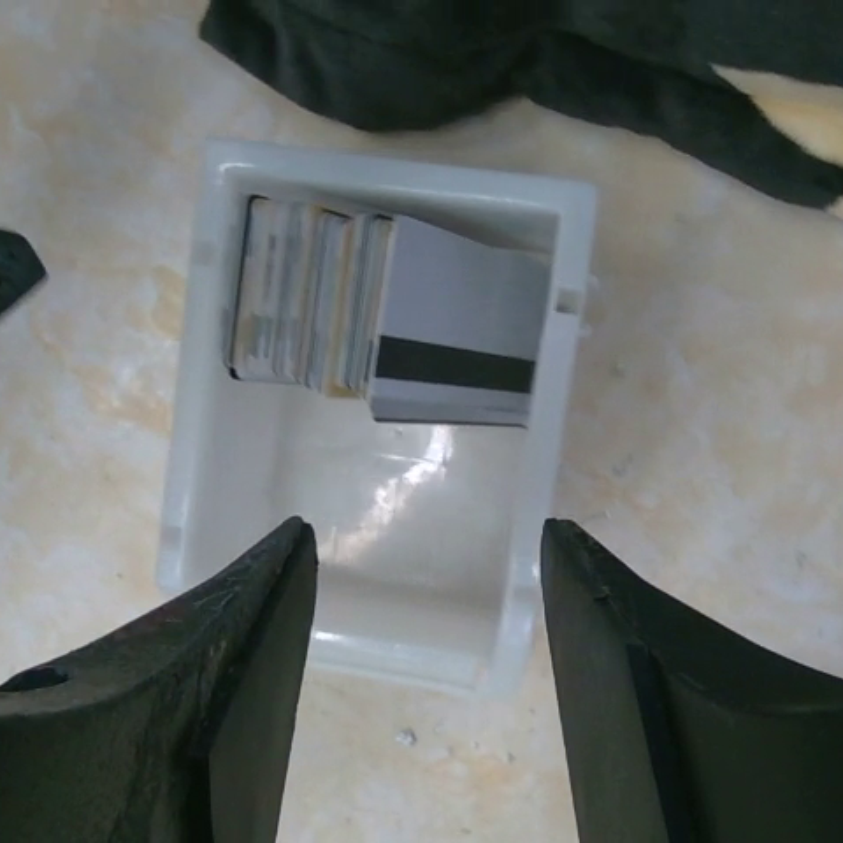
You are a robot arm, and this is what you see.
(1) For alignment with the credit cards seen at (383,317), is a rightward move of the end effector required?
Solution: No
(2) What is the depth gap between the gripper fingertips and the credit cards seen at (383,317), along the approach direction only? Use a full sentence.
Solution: The approach depth from the fingertips to the credit cards seen at (383,317) is about 8.8 cm.
